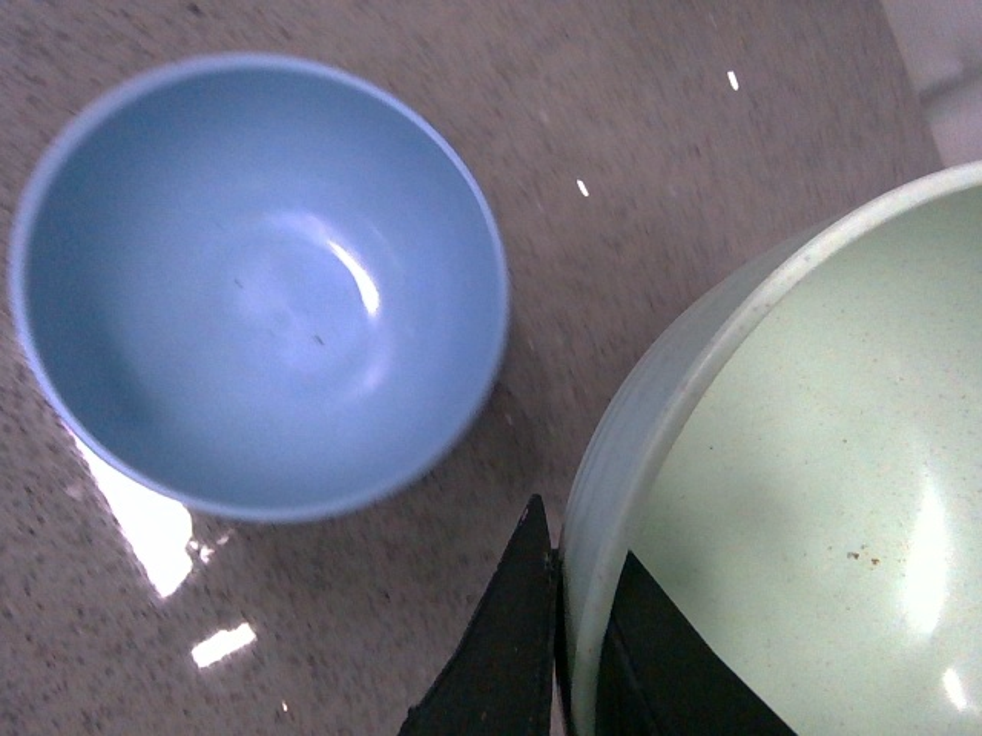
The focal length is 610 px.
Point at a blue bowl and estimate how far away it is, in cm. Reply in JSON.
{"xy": [261, 275], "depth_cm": 20.5}
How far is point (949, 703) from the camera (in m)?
0.141
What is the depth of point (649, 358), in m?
0.091
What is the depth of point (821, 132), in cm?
30.6
